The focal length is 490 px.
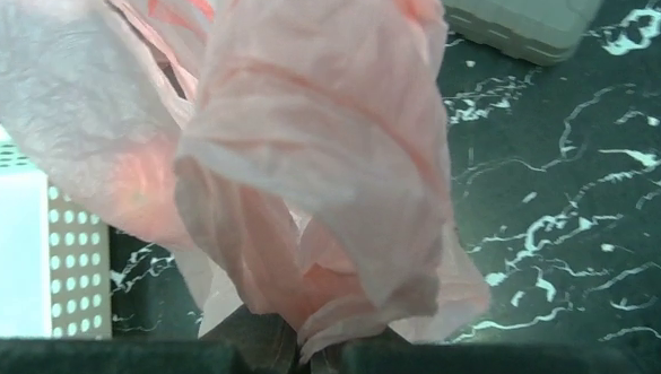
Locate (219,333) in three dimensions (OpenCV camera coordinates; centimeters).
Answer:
(-1.9, 2.5, 8.1)

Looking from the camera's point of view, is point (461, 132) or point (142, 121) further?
point (461, 132)

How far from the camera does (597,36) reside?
345 millimetres

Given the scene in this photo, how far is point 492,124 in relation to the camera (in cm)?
34.8

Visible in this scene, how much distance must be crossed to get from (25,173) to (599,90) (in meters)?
0.432

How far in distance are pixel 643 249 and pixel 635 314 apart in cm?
4.3

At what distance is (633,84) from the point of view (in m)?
0.339

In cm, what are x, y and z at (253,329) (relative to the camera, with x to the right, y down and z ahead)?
(-1.3, 2.5, 8.4)

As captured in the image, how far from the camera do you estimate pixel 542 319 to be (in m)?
0.332

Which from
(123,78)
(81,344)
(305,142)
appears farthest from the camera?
(123,78)

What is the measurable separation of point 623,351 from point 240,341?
33.3 centimetres

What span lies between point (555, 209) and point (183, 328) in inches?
10.95

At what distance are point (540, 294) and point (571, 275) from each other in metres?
0.024

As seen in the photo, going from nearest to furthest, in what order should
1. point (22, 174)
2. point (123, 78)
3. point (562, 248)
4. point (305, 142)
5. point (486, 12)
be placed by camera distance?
point (305, 142), point (123, 78), point (486, 12), point (562, 248), point (22, 174)

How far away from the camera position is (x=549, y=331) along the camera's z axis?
0.331 metres

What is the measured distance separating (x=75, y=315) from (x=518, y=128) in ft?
1.068

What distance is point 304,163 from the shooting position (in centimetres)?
8.0

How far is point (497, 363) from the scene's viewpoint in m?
0.034

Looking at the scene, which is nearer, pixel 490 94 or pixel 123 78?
pixel 123 78

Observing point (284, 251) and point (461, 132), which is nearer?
point (284, 251)

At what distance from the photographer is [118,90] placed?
0.462 ft

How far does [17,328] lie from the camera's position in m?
0.370

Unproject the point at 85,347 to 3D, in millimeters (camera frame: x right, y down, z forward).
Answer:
(-17, 11, 34)
